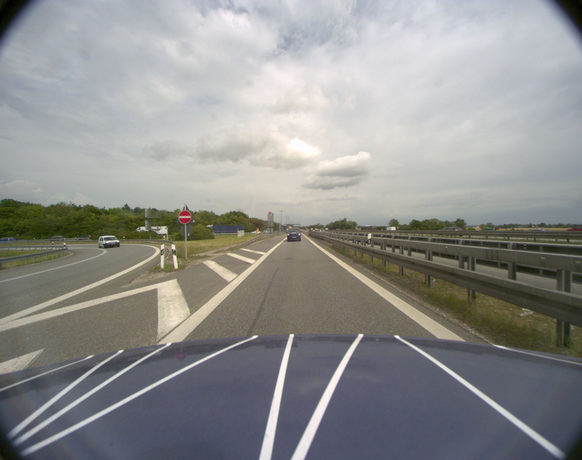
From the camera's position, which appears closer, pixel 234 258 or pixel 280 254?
pixel 234 258

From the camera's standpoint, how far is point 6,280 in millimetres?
9186

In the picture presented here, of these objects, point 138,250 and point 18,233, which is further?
point 18,233

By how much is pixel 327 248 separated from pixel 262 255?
6024 mm

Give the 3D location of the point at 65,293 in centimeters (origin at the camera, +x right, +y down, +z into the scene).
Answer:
(-682, 184, 615)

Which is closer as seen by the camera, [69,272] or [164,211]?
[69,272]

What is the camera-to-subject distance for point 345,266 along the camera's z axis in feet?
29.4

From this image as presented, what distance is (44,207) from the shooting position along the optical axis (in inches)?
3007

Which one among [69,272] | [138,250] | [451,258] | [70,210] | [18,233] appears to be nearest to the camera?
[451,258]

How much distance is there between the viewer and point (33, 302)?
5.39 metres

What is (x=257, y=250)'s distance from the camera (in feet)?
54.7

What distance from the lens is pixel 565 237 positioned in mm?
14844

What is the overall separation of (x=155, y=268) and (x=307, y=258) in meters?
7.68

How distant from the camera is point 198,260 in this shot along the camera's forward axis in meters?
12.1

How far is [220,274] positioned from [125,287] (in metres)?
2.88

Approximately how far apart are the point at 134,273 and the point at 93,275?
85.9 inches

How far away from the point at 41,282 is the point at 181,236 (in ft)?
122

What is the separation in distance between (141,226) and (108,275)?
229 feet

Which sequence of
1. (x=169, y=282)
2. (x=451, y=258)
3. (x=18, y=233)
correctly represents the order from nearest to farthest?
(x=451, y=258)
(x=169, y=282)
(x=18, y=233)

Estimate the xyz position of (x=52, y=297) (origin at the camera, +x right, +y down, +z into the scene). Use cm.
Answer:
(-679, 185, 579)

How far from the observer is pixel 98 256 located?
18405 mm

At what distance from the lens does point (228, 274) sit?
788 cm

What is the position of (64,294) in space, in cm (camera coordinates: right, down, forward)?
(-669, 183, 600)
